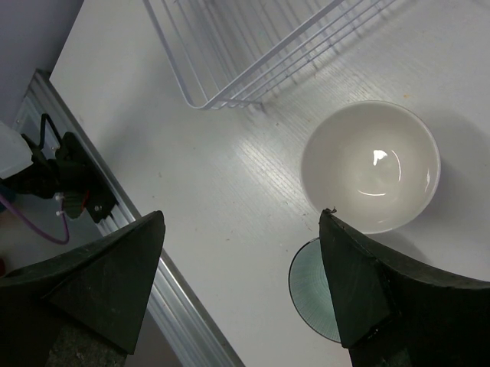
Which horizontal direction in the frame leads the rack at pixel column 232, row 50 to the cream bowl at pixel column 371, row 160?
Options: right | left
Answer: right
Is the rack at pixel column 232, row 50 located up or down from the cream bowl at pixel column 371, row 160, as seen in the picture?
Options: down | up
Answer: up
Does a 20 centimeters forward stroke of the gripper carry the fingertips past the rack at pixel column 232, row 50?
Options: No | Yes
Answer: No
